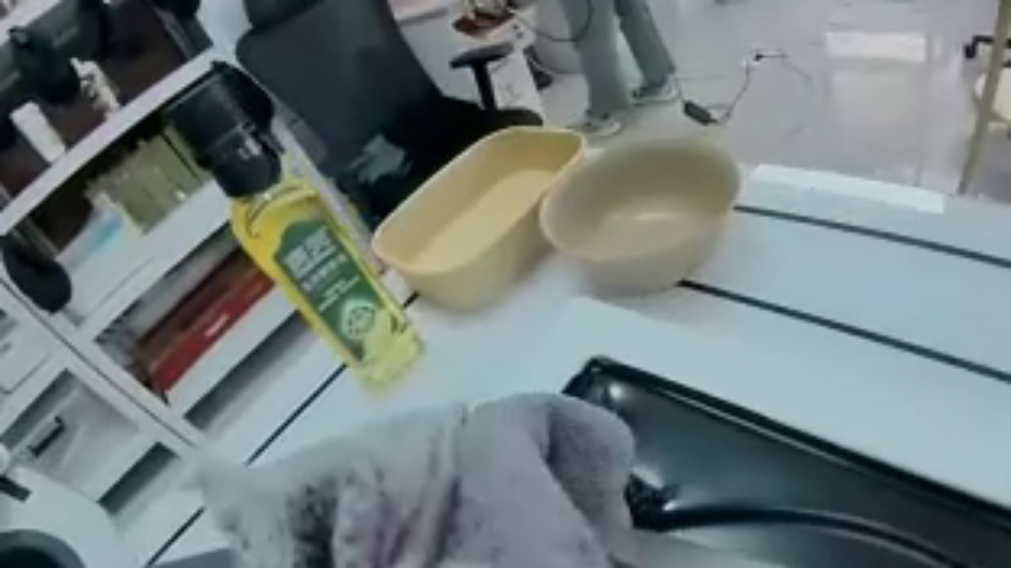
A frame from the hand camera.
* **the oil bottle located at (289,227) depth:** 251mm
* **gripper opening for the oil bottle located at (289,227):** 47mm
